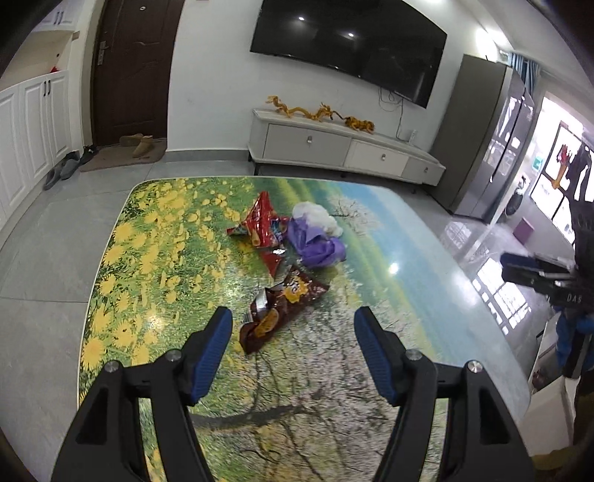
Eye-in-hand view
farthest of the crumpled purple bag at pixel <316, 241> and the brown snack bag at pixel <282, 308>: the crumpled purple bag
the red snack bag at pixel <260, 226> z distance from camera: 24.8 centimetres
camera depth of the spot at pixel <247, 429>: 13.5 centimetres
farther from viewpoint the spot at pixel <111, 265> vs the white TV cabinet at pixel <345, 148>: the white TV cabinet at pixel <345, 148>
